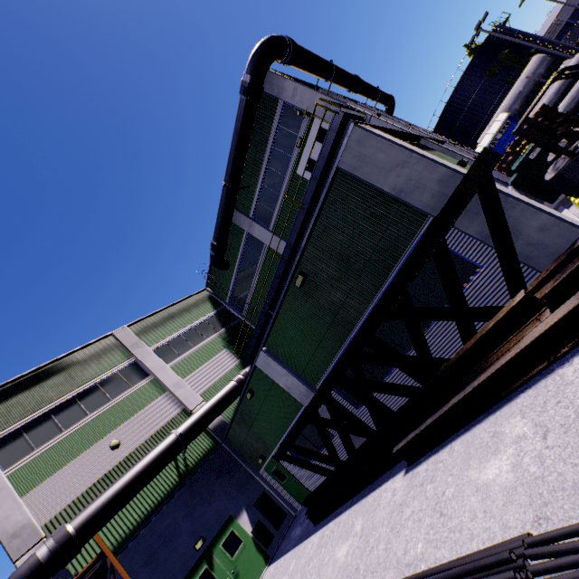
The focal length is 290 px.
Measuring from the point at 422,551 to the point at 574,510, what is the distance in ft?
7.76

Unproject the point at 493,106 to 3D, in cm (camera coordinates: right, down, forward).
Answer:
(2973, -2670, 4219)

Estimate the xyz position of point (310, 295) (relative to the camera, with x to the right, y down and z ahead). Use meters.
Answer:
(0.67, 0.19, 9.14)

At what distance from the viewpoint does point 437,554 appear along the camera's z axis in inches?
147

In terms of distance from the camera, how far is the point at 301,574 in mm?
7941

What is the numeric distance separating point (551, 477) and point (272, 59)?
17865mm

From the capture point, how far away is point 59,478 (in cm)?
1266

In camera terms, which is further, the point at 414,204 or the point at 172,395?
the point at 172,395

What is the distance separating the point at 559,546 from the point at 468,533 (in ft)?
4.71

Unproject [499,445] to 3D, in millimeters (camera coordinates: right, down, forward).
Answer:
(2891, 2145, 3979)

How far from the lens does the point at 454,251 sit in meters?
6.57

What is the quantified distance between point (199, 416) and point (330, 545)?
970 centimetres

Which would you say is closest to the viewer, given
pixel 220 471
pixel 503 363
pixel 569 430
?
pixel 569 430

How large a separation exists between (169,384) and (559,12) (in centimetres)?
11661

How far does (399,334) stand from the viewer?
812cm

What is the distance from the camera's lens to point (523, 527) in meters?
2.88

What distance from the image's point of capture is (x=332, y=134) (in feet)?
37.9

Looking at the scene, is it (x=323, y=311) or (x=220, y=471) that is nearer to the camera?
(x=323, y=311)

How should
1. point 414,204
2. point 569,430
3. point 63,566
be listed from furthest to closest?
point 63,566 > point 414,204 > point 569,430

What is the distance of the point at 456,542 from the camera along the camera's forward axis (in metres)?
3.56

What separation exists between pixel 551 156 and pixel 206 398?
18.3m

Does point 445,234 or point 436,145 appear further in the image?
point 436,145

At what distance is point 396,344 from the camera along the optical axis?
8.24m
